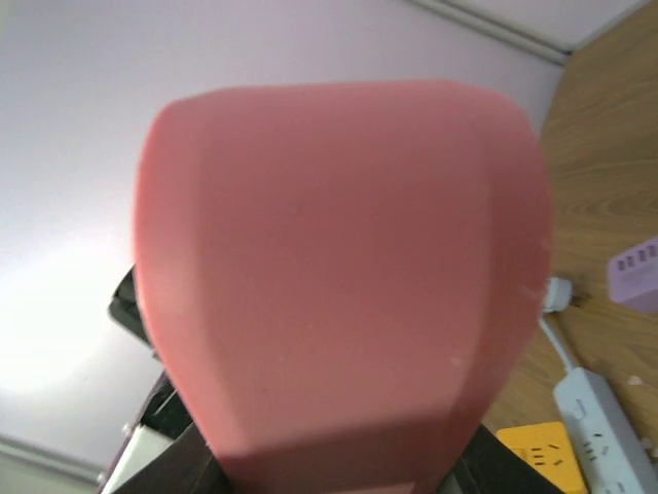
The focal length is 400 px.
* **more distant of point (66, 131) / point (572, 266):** point (66, 131)
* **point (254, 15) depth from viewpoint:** 69.8 cm
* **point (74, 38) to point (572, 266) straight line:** 85.0 cm
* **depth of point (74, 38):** 68.3 cm
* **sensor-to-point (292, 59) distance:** 70.7 cm
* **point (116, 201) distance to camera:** 70.0 cm
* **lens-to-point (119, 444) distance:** 73.1 cm
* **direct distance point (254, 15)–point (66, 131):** 38.3 cm
